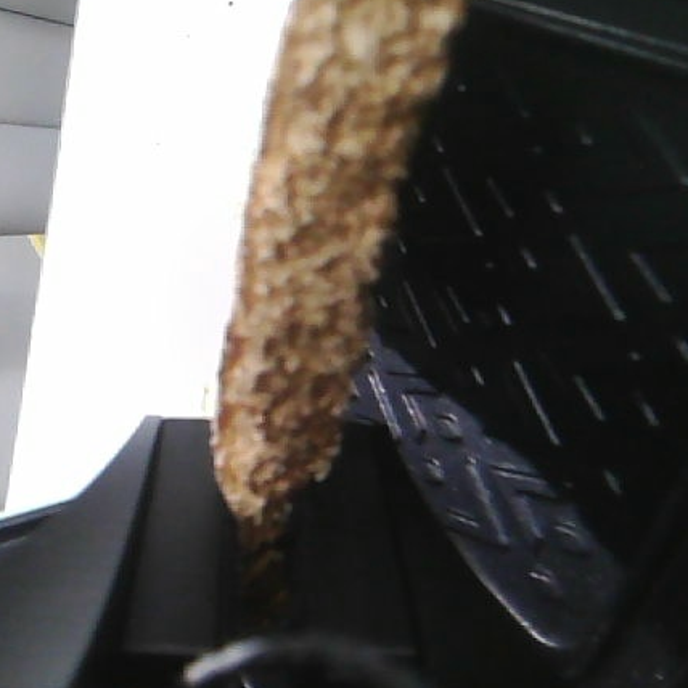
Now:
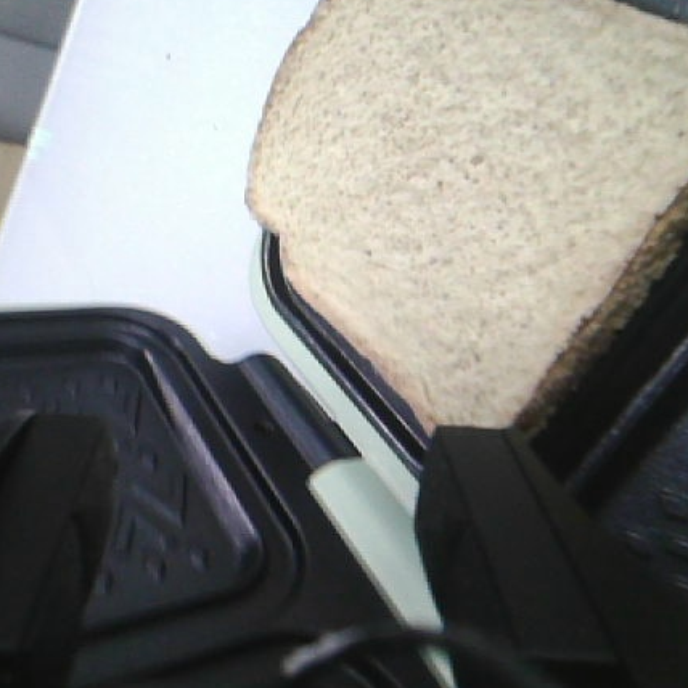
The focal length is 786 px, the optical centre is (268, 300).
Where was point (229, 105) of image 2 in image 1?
[224, 183]
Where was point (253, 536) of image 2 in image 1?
out of view
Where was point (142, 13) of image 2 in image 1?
[126, 93]
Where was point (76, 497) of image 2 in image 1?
on the gripper
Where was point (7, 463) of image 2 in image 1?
on the gripper
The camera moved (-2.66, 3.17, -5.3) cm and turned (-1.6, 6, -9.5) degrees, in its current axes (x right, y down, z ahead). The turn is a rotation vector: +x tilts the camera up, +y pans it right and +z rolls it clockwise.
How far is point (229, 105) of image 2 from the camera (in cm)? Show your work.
Same point in image 1: (224, 183)
Lens distortion: small
Corrected for the turn = (224, 183) rotated by (1.6, -6, 9.5) degrees = (163, 147)
Shift in x = 163 - 229 = -66 px
Pixels from centre = 163 - 268 = -105 px
Depth = (focal length * move right - pixels from centre * move ahead) / shift = (786 * (-2.66) - (-105) * (-5.3)) / (-66) = (-2090.76 - 556.5) / (-66) = -2647.26 / (-66) = 40.1 cm
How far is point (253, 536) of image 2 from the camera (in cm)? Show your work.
Same point in image 1: out of view, so can't triangulate
Estimated depth ≈ 19.8 cm
